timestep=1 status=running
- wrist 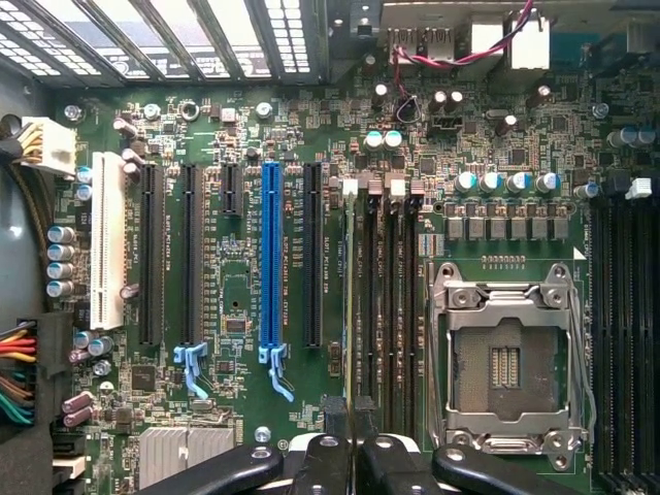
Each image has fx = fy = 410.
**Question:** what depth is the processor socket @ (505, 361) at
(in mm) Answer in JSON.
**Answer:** {"result_mm": 203}

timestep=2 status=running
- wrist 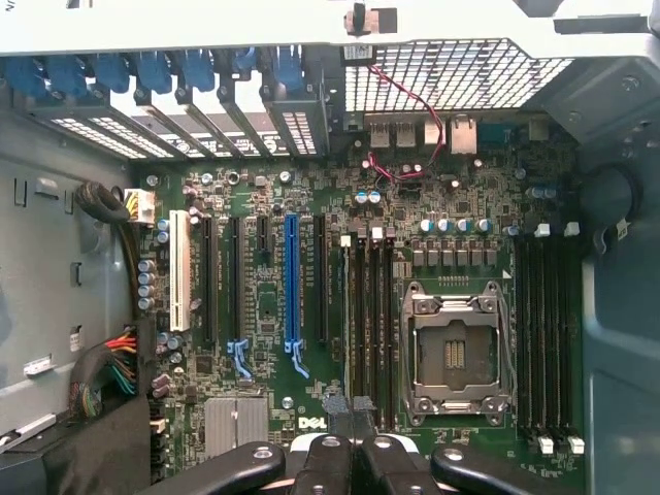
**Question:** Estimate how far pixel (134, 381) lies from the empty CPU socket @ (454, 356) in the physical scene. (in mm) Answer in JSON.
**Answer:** {"result_mm": 226}

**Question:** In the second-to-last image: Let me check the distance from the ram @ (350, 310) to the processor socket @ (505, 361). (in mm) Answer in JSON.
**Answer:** {"result_mm": 82}

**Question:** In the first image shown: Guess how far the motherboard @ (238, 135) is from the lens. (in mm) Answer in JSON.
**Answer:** {"result_mm": 211}

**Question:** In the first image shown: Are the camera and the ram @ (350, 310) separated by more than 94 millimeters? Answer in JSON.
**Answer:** {"result": true}

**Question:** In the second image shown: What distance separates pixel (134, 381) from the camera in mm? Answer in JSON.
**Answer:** {"result_mm": 278}

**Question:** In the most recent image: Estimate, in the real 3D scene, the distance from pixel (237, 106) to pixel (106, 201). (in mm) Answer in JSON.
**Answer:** {"result_mm": 117}

